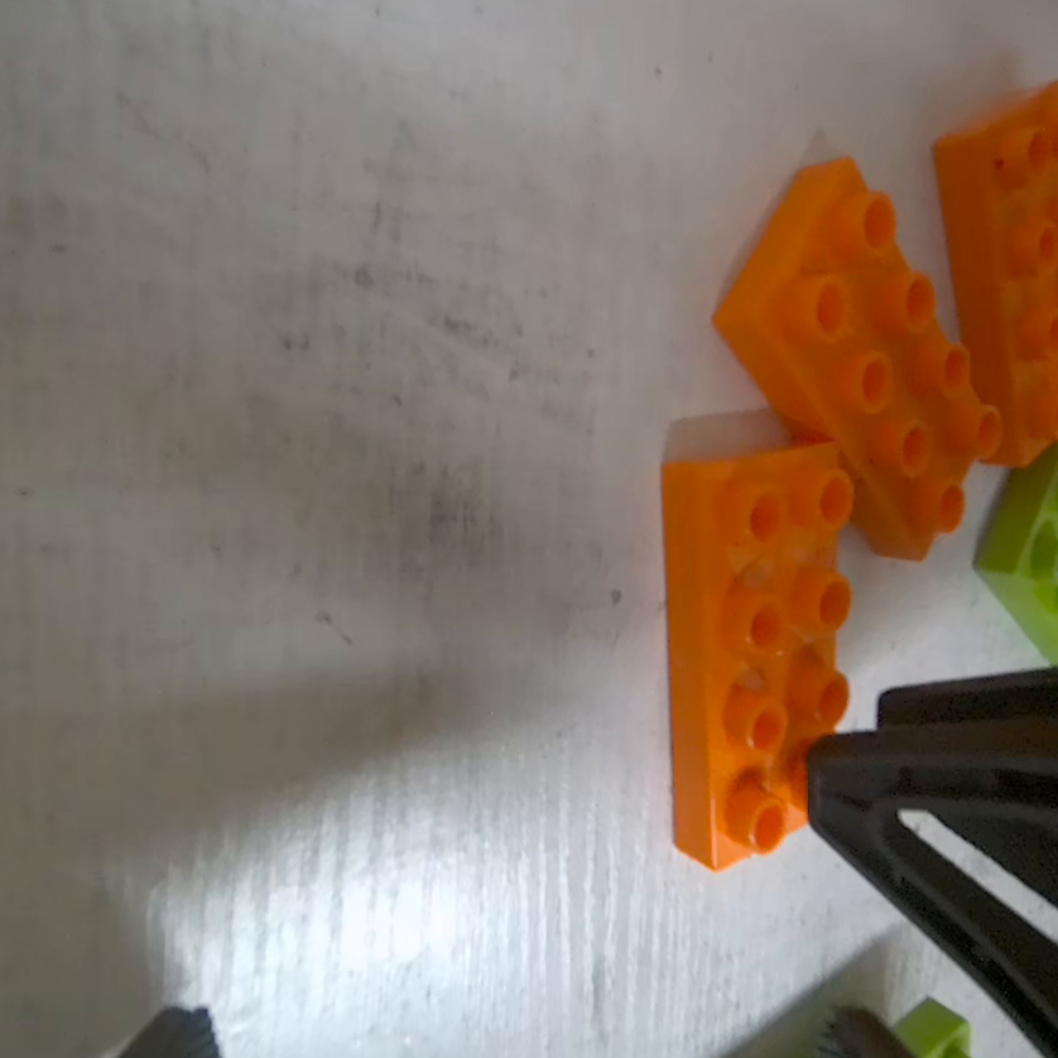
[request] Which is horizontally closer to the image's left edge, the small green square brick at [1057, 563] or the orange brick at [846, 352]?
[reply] The orange brick
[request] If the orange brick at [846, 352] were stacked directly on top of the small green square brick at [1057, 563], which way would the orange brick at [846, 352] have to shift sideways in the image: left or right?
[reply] Right
